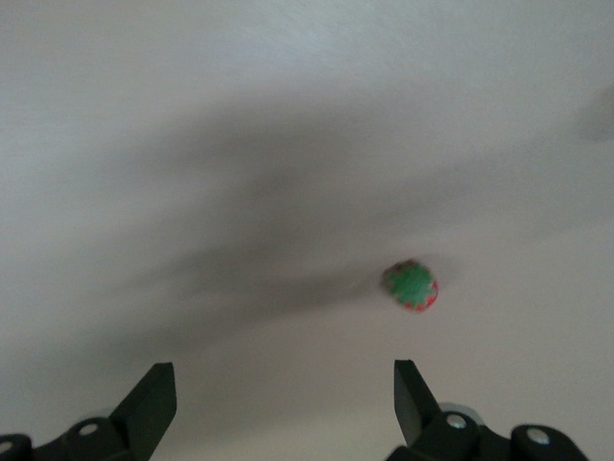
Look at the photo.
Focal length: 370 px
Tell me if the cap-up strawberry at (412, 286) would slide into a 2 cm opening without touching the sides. Nope.
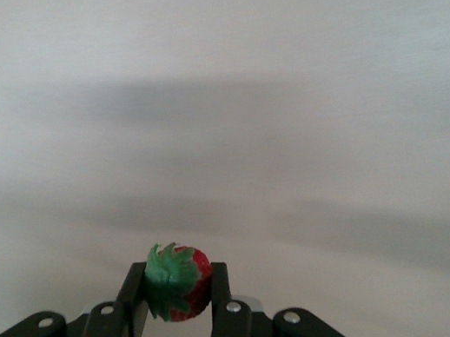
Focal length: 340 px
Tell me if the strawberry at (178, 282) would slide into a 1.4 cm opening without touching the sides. Nope.
